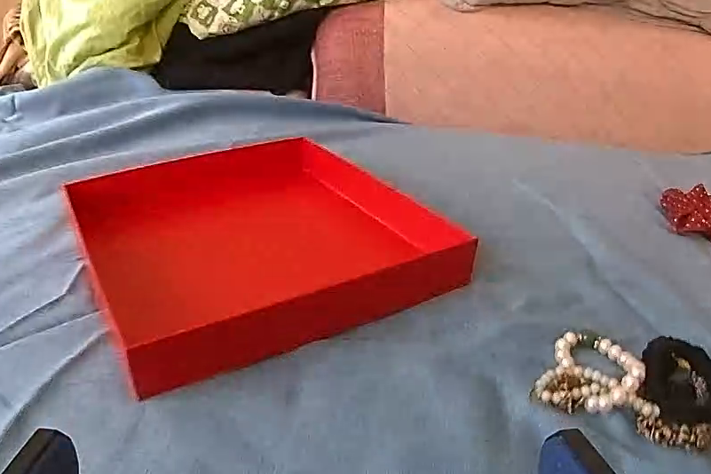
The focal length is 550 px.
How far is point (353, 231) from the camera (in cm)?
43.0
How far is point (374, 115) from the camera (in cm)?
71.5
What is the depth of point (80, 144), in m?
0.562
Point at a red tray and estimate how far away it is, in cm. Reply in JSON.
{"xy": [237, 256], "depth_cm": 39.3}
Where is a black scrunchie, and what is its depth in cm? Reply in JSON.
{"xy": [681, 377], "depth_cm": 25.1}
